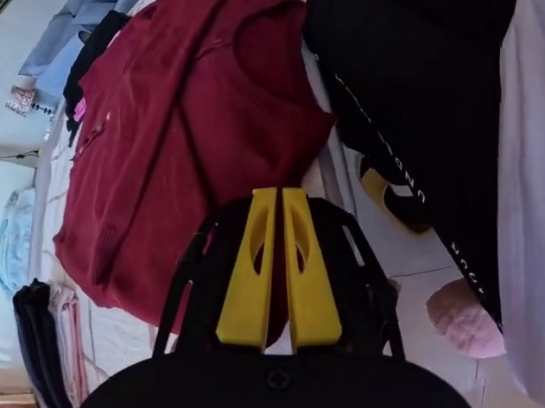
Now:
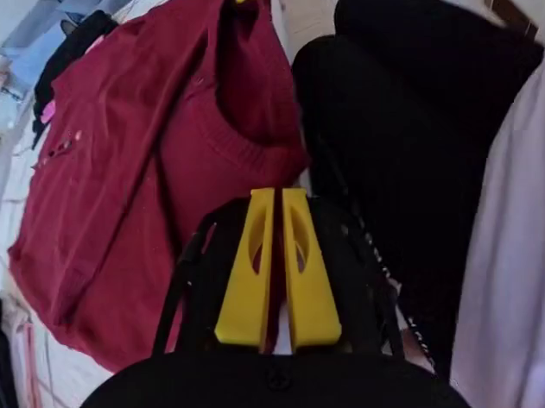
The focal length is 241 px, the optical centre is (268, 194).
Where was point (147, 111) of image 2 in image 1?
[166, 72]
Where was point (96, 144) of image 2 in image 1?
[124, 112]
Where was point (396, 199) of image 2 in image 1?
[420, 116]
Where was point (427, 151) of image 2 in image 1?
[442, 62]
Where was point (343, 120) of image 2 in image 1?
[356, 53]
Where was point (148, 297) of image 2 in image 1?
[175, 235]
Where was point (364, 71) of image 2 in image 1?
[369, 5]
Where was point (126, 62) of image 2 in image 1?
[144, 42]
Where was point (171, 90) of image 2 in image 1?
[187, 51]
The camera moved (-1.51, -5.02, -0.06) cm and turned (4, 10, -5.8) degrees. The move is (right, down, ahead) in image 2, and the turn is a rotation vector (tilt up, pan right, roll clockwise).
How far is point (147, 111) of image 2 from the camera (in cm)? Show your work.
Match in image 1: (166, 72)
Lens distortion: too large to triangulate
Depth by eye: about 25.3 cm
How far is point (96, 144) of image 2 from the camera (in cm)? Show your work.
Match in image 1: (124, 112)
Lens distortion: too large to triangulate
Depth by eye: about 25.5 cm
